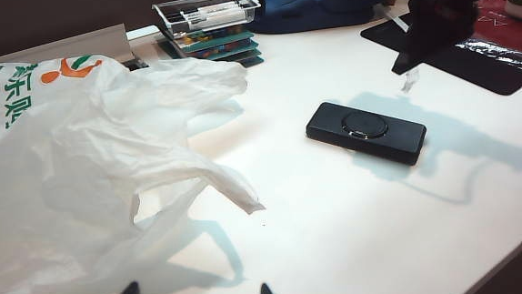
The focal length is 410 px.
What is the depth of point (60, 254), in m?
0.341
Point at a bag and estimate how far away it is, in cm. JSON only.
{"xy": [55, 145], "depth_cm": 31.1}
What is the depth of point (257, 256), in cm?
40.7
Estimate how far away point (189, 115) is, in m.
0.590
